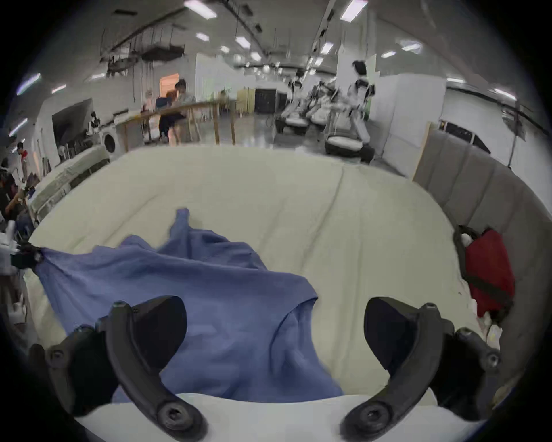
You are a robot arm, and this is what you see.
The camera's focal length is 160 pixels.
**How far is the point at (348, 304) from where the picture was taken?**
Around 21.9 centimetres.

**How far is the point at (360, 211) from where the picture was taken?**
Around 41.3 centimetres.

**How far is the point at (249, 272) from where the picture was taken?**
Around 21.7 centimetres.

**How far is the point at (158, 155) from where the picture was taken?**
Around 71.5 centimetres.

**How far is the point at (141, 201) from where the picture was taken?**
Around 37.8 centimetres.

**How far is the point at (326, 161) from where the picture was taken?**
Around 71.5 centimetres.

